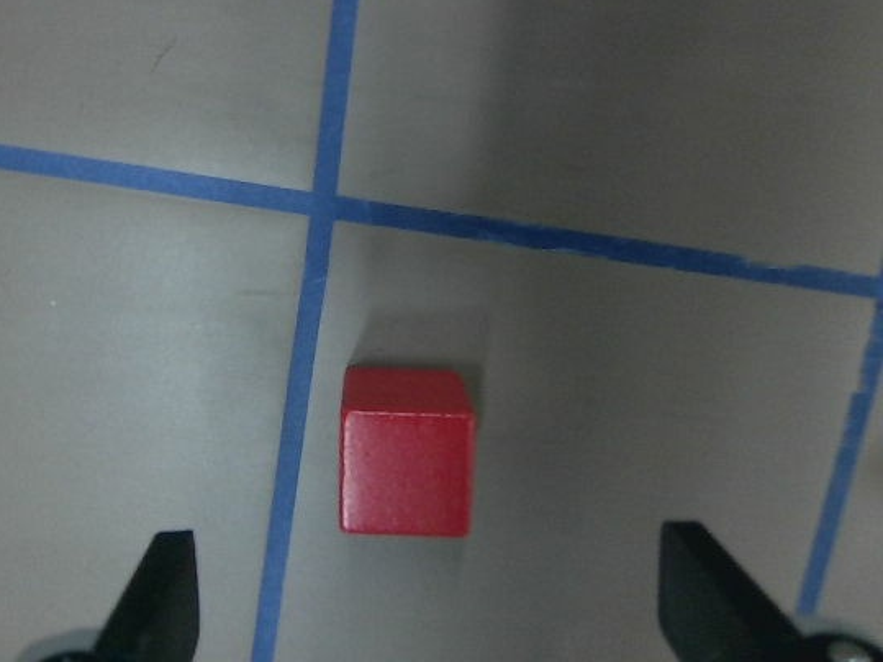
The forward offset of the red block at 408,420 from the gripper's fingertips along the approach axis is 4.0 in.
